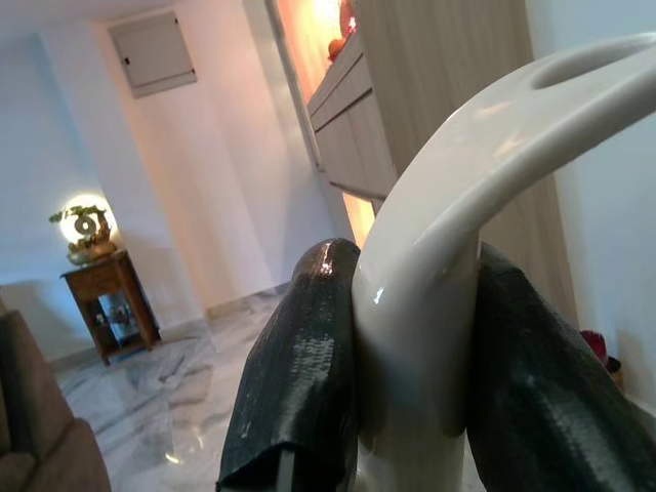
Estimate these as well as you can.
* **lens-to-spot at <370, 379> distance:** 6.7 cm
* **the spot at <461, 21> compared to the spot at <395, 302>, nearer:** the spot at <395, 302>
* **the spot at <344, 285> distance from viewpoint:** 6.7 cm
* **distance from camera to the spot at <393, 360>:** 6.4 cm
* **distance the spot at <393, 360> to the spot at <442, 356>:** 0.8 cm
* **the spot at <395, 302> → the spot at <403, 446> length:** 3.1 cm
* **the spot at <442, 356> distance from lens:** 6.3 cm
* **the spot at <344, 285> ↔ the spot at <370, 379> distance:** 1.6 cm
